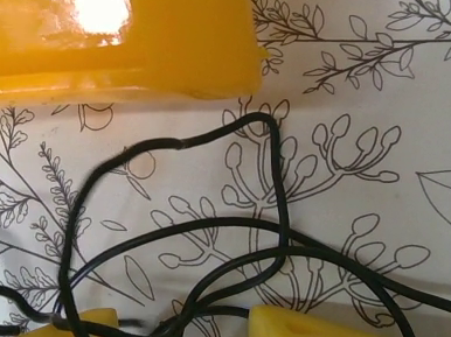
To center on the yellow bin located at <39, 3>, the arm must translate left.
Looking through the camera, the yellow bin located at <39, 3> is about 6.6 centimetres away.
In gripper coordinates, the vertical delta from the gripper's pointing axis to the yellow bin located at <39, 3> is 6.4 centimetres up.
